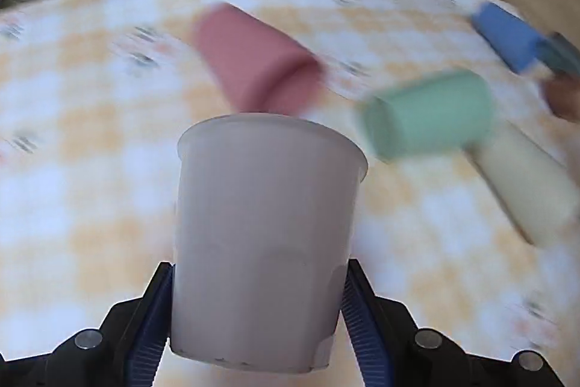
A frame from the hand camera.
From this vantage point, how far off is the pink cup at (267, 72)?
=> 0.235 m
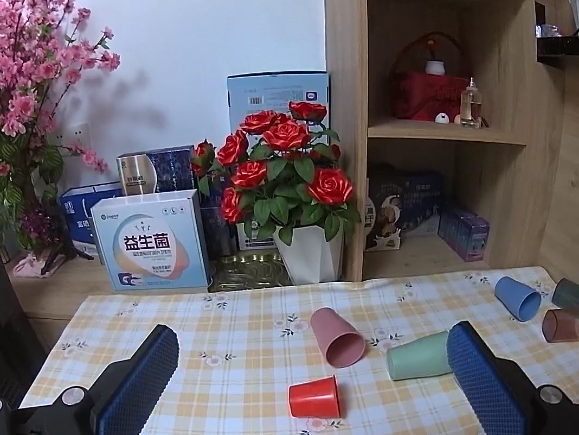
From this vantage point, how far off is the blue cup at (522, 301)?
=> 0.576 m
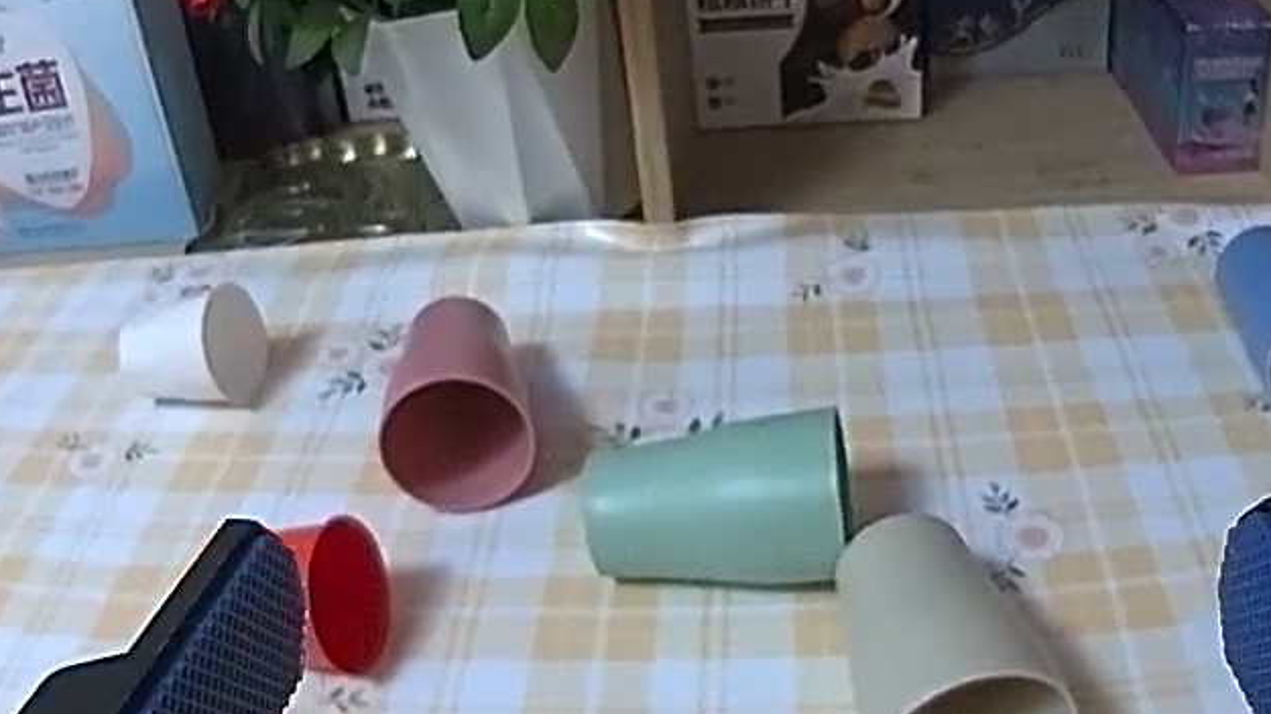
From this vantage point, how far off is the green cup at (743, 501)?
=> 0.482 m
